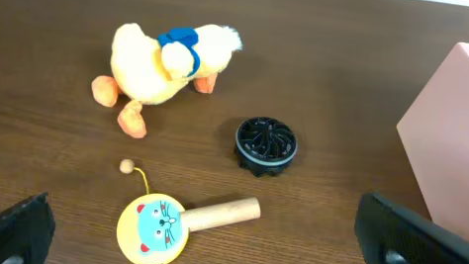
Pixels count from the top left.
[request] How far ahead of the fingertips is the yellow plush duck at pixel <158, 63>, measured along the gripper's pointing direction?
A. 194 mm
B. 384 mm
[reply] A. 194 mm
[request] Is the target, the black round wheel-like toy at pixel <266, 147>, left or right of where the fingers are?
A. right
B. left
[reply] A. right
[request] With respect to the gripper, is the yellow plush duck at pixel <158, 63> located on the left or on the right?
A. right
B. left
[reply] B. left
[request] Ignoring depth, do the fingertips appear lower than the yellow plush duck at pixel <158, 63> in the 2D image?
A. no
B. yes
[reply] B. yes
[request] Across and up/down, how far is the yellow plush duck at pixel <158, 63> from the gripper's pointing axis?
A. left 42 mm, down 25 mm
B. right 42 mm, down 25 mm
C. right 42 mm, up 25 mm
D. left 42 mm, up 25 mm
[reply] A. left 42 mm, down 25 mm
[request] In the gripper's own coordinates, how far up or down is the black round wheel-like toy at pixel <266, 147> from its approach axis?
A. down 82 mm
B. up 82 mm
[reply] A. down 82 mm
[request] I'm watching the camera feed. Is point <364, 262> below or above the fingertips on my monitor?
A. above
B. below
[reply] B. below
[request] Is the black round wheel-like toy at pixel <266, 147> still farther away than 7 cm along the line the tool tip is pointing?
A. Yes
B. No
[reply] A. Yes
